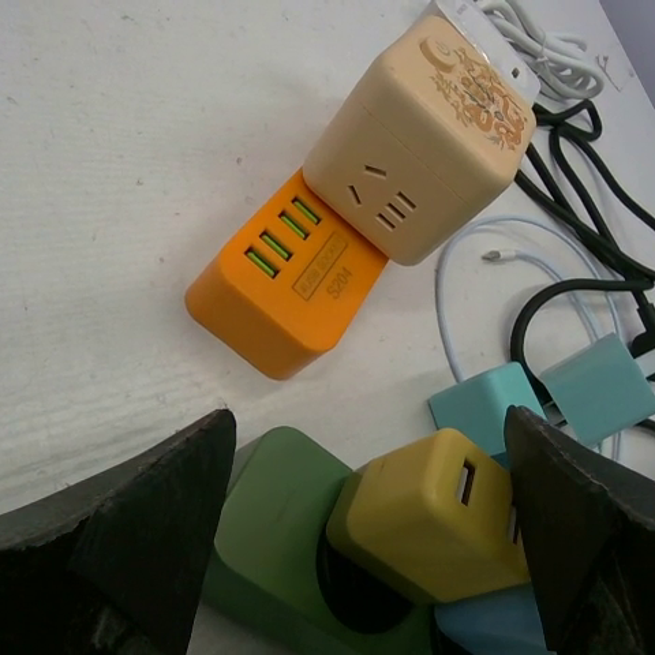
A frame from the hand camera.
Would moving the green plastic power strip leftward in the camera view bring it horizontally closer to the yellow cube-shaped plastic plug?
Answer:
No
If someone pokes the right side of the green plastic power strip from the camera's perspective, does it slide farther or closer with respect to the yellow cube-shaped plastic plug?
Answer:
Farther
